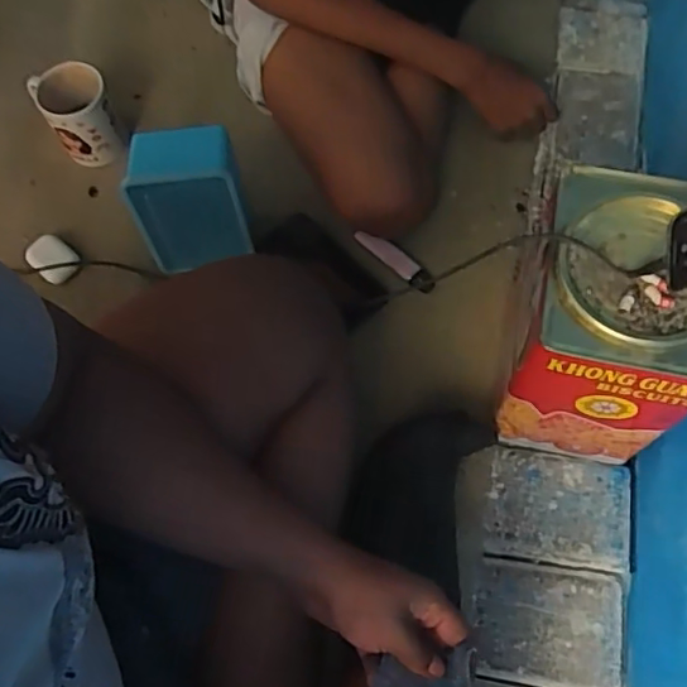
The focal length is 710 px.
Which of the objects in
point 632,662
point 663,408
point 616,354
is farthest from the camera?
point 632,662

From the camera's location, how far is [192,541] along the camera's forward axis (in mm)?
505

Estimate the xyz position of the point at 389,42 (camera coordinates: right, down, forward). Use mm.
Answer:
(52, -343, 808)

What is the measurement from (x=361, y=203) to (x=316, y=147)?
87 millimetres

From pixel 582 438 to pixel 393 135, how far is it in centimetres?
37.8

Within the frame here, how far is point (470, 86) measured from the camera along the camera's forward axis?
0.82 m

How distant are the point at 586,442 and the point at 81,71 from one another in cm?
69.8

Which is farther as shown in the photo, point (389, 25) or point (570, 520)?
point (389, 25)

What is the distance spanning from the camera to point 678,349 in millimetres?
514

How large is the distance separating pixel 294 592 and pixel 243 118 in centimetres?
64.4

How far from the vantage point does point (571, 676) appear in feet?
2.09

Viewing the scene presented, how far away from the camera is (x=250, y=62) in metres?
0.84

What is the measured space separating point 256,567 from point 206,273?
11.21 inches

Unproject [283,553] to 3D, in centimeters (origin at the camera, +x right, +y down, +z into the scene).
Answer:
(-4.3, 15.0, 50.8)

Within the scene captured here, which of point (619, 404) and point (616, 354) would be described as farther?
point (619, 404)

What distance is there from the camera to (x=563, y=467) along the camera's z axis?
2.347 ft

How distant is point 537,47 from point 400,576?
781mm

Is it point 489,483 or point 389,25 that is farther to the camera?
point 389,25

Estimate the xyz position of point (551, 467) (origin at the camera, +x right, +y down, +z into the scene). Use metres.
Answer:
(0.209, 0.125, 0.715)

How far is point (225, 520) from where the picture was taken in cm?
50.8

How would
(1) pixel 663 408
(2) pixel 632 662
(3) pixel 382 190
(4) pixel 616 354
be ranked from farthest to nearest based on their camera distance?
(3) pixel 382 190 → (2) pixel 632 662 → (1) pixel 663 408 → (4) pixel 616 354

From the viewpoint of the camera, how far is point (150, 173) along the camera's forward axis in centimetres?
69.5

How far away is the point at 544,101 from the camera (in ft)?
2.80
